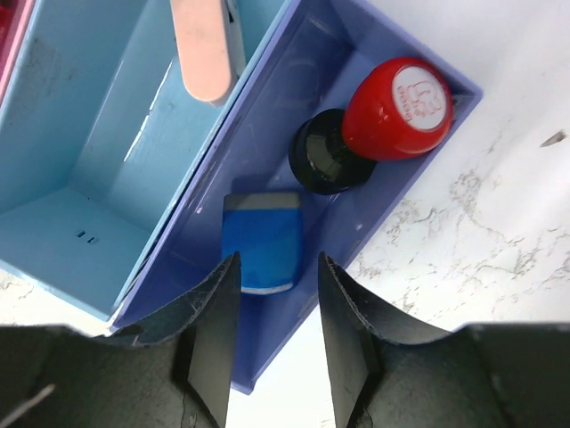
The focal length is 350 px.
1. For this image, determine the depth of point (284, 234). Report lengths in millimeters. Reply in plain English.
That's 181 millimetres.
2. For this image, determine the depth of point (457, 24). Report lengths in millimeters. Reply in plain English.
That's 178 millimetres.
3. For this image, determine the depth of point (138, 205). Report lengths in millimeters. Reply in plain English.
That's 216 millimetres.
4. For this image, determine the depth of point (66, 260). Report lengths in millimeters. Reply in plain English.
That's 169 millimetres.
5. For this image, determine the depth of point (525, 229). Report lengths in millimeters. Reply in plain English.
That's 213 millimetres.
